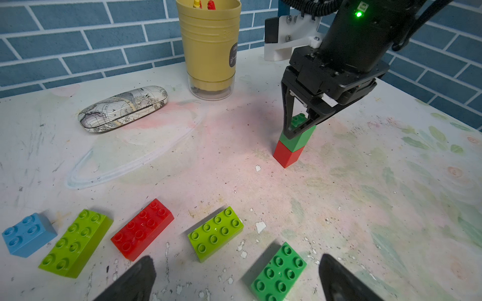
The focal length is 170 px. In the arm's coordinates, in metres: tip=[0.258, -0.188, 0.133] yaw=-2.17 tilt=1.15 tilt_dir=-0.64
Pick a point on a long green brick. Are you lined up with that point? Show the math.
Long green brick: pixel (277, 273)
Spot straight below the gripper: (225, 282)
Gap right in the picture ≈ 0.057 m
Gap up in the picture ≈ 0.006 m
Picture right, in the arm's axes = (cos(yaw), sin(yaw)) = (cos(-2.17), sin(-2.17)) = (-0.564, -0.826)
Picture up, in the arm's axes = (-sin(yaw), cos(yaw)) = (0.826, -0.564)
Move = gap right × picture right + gap up × picture up = 0.057 × (-0.564, -0.826) + 0.006 × (0.826, -0.564) = (-0.027, -0.050) m
Goal = tip + move = (0.258, -0.188) + (-0.027, -0.050) = (0.231, -0.238) m
Length of the move = √((-0.027)² + (-0.050)²) = 0.057 m
Lined up (within 0.02 m)? 0.057 ≥ 0.02, so no
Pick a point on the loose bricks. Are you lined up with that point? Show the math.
Loose bricks: pixel (142, 229)
Spot straight below the gripper: (225, 282)
Gap right in the picture ≈ -0.104 m
Gap up in the picture ≈ 0.048 m
Picture right, in the arm's axes = (cos(yaw), sin(yaw)) = (cos(-2.17), sin(-2.17)) = (-0.564, -0.826)
Picture up, in the arm's axes = (-sin(yaw), cos(yaw)) = (0.826, -0.564)
Move = gap right × picture right + gap up × picture up = -0.104 × (-0.564, -0.826) + 0.048 × (0.826, -0.564) = (0.098, 0.059) m
Goal = tip + move = (0.258, -0.188) + (0.098, 0.059) = (0.356, -0.129) m
Length of the move = √(0.098² + 0.059²) = 0.114 m
Lined up (within 0.02 m)? 0.114 ≥ 0.02, so no
